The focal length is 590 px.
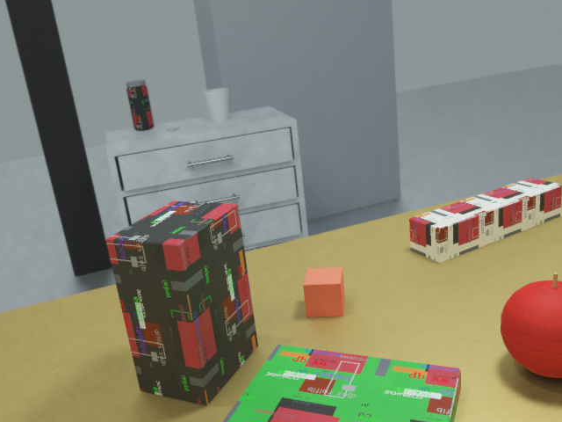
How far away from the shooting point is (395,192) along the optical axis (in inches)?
105.92

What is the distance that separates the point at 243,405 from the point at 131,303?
0.347 ft

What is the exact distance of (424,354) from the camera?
0.449 metres

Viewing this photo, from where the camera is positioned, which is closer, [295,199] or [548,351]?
[548,351]

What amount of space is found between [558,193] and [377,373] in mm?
375

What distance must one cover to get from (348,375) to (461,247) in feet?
0.822

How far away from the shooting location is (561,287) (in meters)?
0.396

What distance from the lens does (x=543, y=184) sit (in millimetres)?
670

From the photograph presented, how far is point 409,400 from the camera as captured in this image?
1.235 feet

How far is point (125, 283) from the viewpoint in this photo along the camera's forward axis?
0.411 meters

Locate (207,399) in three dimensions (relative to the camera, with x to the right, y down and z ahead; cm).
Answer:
(-5.2, 13.4, 41.8)

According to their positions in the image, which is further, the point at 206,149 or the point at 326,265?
the point at 206,149

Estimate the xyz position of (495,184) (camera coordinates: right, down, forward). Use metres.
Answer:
(0.997, -0.124, 2.754)

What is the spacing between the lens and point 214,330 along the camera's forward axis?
0.423 metres

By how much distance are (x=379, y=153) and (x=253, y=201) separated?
1069 mm

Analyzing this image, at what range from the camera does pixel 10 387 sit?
46.9 centimetres

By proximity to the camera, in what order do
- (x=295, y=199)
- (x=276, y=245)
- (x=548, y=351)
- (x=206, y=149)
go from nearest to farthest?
(x=548, y=351) → (x=276, y=245) → (x=206, y=149) → (x=295, y=199)
